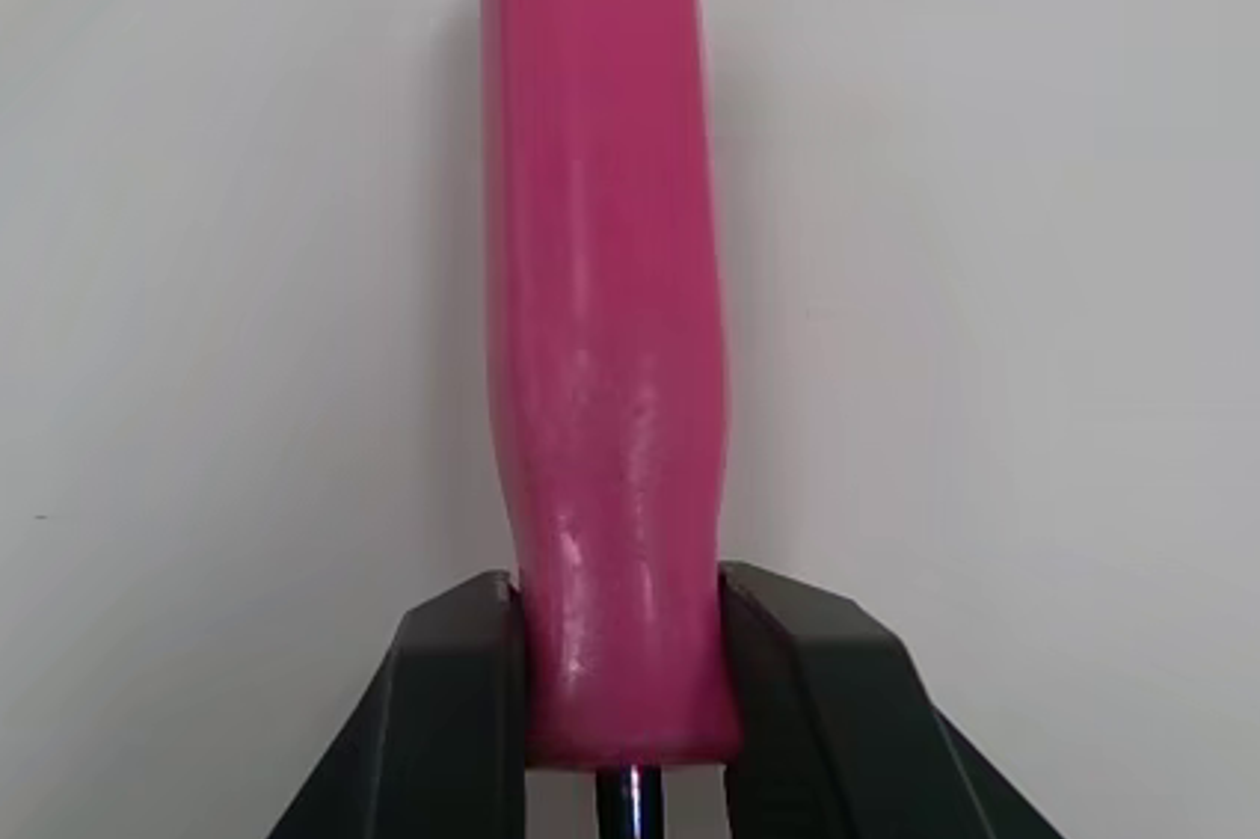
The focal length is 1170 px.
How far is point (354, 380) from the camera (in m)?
0.12
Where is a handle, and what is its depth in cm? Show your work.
Pixel: (597, 377)
Edge pixels: (489, 303), (717, 294)
Apparent size = √((717 - 489)² + (303 - 294)²) = 228 px
Real size ≈ 2.0 cm
Depth = focal length × real size / apparent size = 1170 × 2.0 / 228 = 10.3 cm
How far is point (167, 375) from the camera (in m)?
0.12
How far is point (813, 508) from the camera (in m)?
0.11
